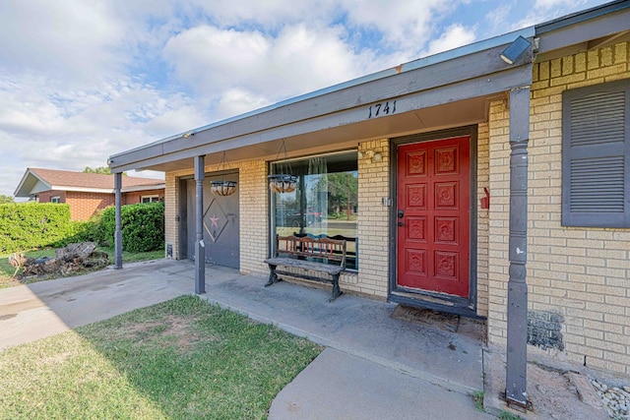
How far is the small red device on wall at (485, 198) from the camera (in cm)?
303.9
